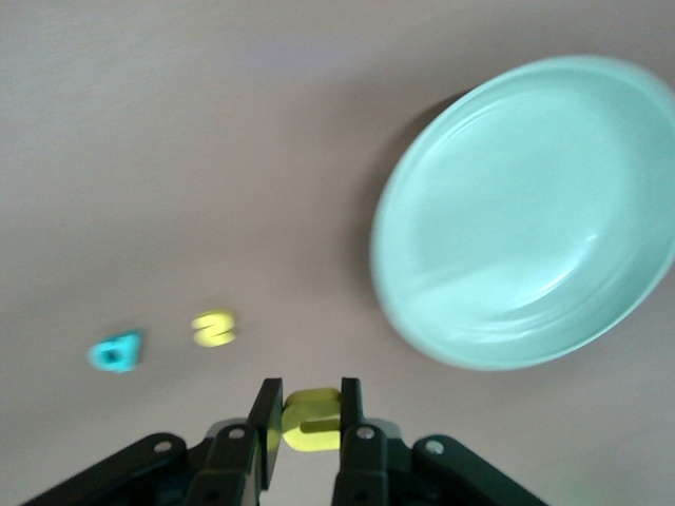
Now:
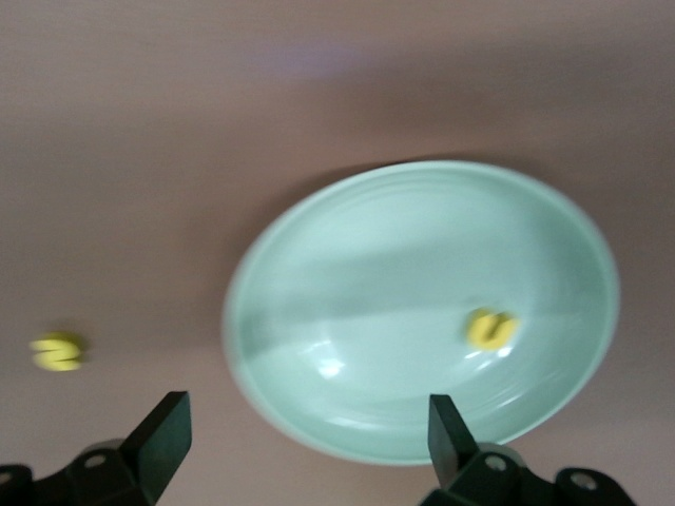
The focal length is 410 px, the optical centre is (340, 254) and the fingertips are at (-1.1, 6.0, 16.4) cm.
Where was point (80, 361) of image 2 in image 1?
[235, 332]
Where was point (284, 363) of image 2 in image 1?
[430, 302]
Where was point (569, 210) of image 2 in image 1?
[640, 83]
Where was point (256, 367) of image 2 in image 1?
[413, 313]
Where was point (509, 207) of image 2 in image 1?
[582, 97]
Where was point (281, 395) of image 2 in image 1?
[433, 330]
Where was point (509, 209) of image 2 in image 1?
[582, 99]
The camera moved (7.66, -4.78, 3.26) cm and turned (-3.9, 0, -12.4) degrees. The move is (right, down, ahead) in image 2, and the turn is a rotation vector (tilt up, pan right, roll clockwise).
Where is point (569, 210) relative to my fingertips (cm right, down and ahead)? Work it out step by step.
Match in image 1: (640, 83)
Lens distortion: small
Corrected for the turn = (640, 83) rotated by (3.9, 0, 12.4) degrees = (681, 121)
Shift in x = 681 - 569 = 112 px
Pixels from centre = 681 - 340 = 341 px
Depth = (focal length × move right - pixels from centre × move ahead) / shift = (410 × 7.66 - 341 × 3.26) / 112 = (3140.6 - 1111.66) / 112 = 2028.94 / 112 = 18.1 cm
Right of the camera = (x - centre x) × depth / focal length = (569 - 340) × 18.1 / 410 = 10.1 cm
Down from the camera = (y - centre y) × depth / focal length = (210 - 254) × 18.1 / 410 = -1.9 cm
From the fingertips = (right, down, depth) - fingertips = (10.1, -1.9, 18.1) - (-1.1, 6.0, 16.4) = (11.2, -7.9, 1.7) cm
Between the fingers? no
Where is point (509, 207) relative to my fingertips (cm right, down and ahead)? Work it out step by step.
Match in image 1: (582, 97)
Lens distortion: small
Corrected for the turn = (582, 97) rotated by (3.9, 0, 12.4) degrees = (620, 122)
Shift in x = 620 - 509 = 111 px
Pixels from centre = 620 - 340 = 280 px
Depth = (focal length × move right - pixels from centre × move ahead) / shift = (410 × 7.66 - 280 × 3.26) / 111 = (3140.6 - 912.8) / 111 = 2227.8 / 111 = 20.1 cm
Right of the camera = (x - centre x) × depth / focal length = (509 - 340) × 20.1 / 410 = 8.3 cm
Down from the camera = (y - centre y) × depth / focal length = (207 - 254) × 20.1 / 410 = -2.3 cm
From the fingertips = (right, down, depth) - fingertips = (8.3, -2.3, 20.1) - (-1.1, 6.0, 16.4) = (9.4, -8.3, 3.7) cm
Between the fingers? no
